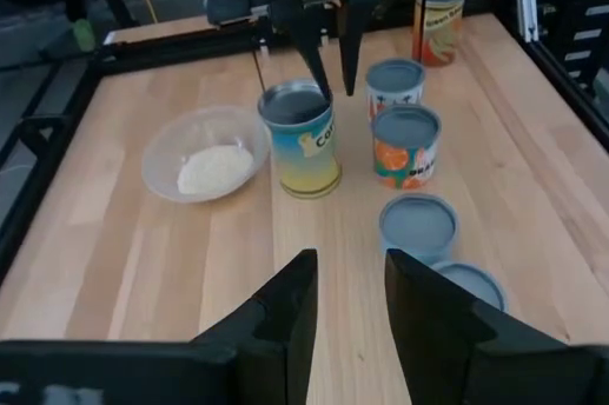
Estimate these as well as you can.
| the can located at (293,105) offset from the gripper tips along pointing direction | 24.8 centimeters. |
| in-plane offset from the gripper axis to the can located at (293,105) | Left: 2.9 centimeters, up: 1.6 centimeters. |
